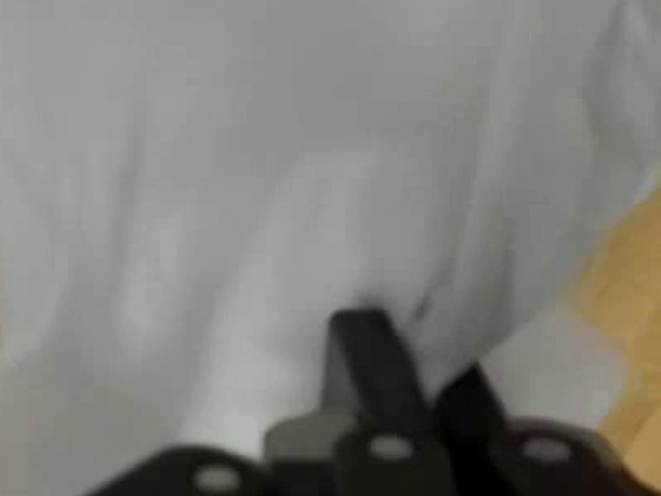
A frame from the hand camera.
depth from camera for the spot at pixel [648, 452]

about 47.9 cm

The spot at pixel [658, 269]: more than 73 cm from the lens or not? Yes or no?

no

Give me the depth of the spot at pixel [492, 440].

about 13.3 cm

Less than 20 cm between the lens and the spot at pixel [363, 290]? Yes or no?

yes

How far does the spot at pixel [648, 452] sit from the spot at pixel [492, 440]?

about 36.5 cm

